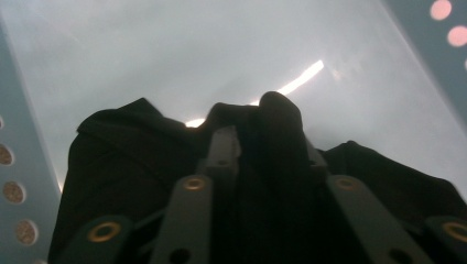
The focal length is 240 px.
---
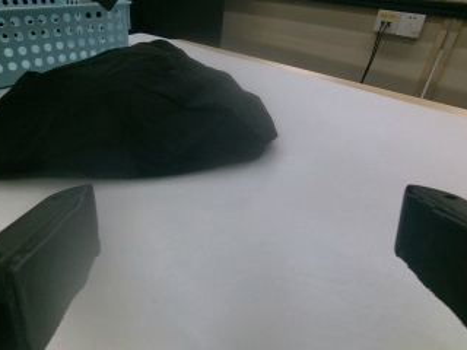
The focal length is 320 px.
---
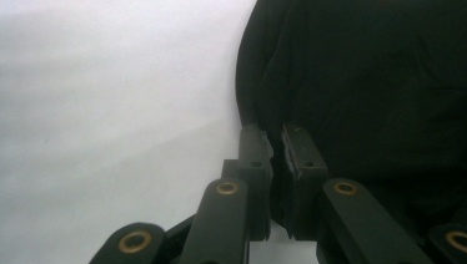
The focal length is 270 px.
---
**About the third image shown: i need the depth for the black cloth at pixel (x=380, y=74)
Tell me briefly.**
About 14.3 centimetres from the camera.

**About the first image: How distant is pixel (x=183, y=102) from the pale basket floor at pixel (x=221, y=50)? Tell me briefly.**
Looks like 3.3 centimetres.

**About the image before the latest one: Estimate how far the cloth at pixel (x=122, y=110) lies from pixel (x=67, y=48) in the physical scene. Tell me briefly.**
Best guess: 23.2 centimetres.

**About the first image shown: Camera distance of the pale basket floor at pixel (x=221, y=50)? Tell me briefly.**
Approximately 12.1 centimetres.

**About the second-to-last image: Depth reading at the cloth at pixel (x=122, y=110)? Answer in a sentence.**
That's 22.9 centimetres.

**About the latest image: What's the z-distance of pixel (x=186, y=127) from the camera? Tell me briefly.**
11.8 centimetres, roughly.

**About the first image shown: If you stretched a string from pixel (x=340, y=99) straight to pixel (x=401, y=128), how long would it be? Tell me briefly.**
Around 3.4 centimetres, point to point.

